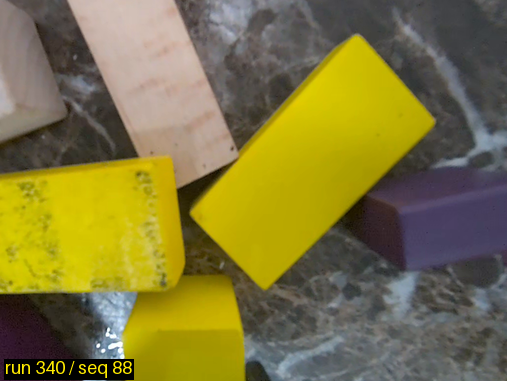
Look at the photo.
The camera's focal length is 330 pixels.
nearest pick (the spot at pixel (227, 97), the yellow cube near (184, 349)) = the yellow cube near (184, 349)
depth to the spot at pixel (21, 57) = 73 mm
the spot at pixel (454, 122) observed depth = 112 mm
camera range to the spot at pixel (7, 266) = 77 mm
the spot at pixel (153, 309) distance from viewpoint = 85 mm
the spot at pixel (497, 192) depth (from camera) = 84 mm
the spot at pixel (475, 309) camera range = 122 mm
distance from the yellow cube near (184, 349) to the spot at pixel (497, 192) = 77 mm
